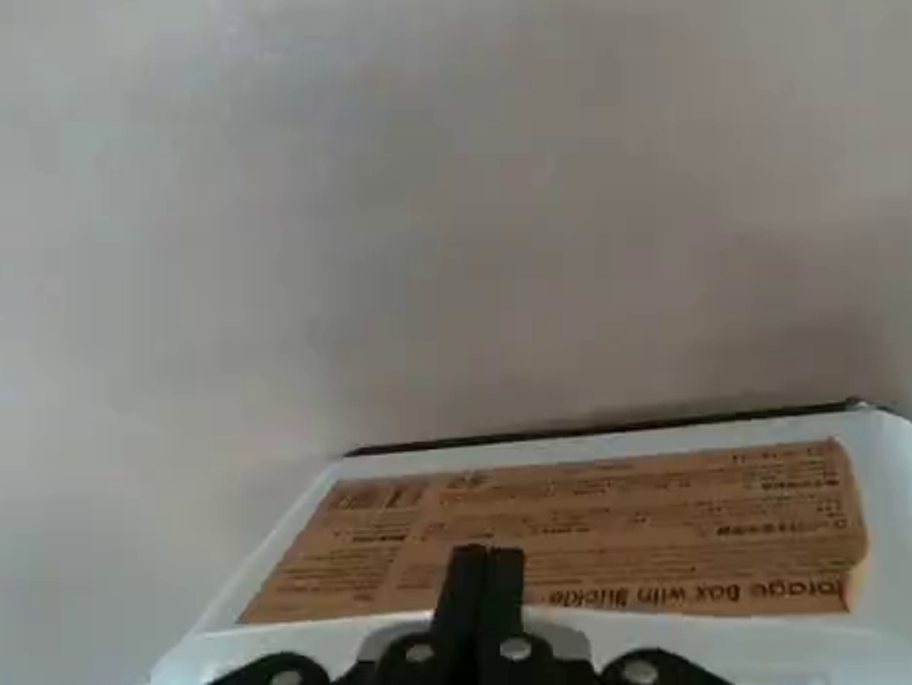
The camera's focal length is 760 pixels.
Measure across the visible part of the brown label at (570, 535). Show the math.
Real span: about 15.2 cm
Opposite edges: (288, 547), (864, 524)
Apparent span = sqrt((864 - 288)^2 + (547 - 524)^2) = 576 px
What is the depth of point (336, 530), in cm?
21.8
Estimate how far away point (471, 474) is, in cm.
23.2
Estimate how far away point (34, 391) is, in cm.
28.8
